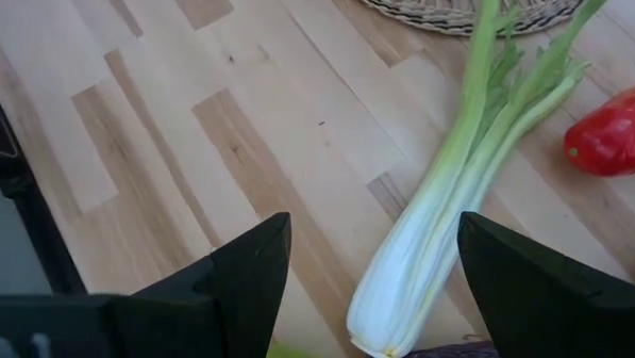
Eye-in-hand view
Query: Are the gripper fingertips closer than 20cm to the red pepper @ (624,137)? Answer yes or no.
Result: No
